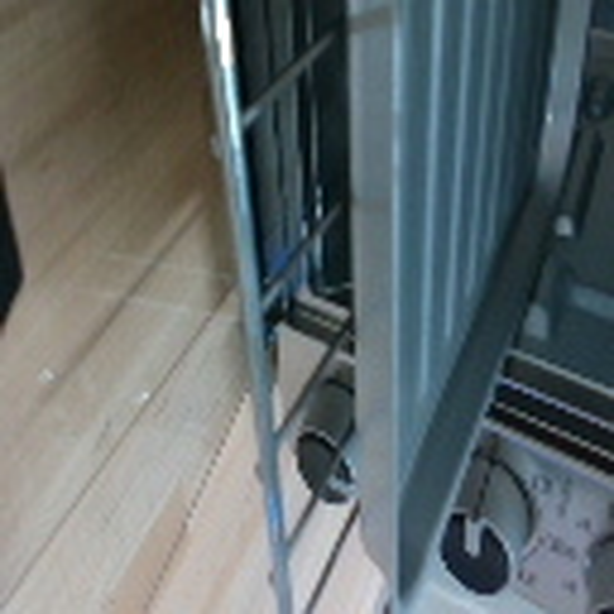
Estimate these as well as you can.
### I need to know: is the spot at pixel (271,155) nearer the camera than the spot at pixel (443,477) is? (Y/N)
N

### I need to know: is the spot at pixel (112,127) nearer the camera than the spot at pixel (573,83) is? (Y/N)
Y

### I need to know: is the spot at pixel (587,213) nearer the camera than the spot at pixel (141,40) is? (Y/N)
N

